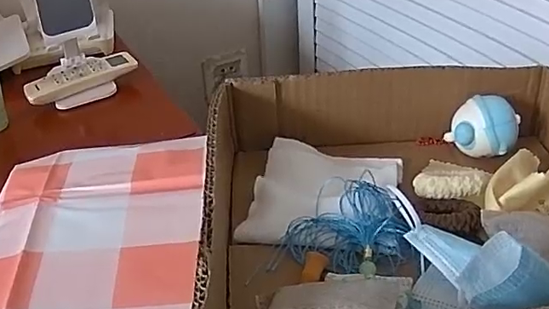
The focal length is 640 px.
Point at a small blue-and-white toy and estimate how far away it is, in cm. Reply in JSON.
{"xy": [485, 125], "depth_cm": 42.7}
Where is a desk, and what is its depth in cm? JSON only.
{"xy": [98, 271], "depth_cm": 40.2}
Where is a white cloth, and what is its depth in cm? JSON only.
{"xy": [315, 180], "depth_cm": 42.1}
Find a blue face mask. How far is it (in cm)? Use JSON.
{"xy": [506, 271], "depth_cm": 26.4}
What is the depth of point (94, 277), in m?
0.398
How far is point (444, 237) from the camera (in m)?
0.348
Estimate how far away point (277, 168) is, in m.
0.435
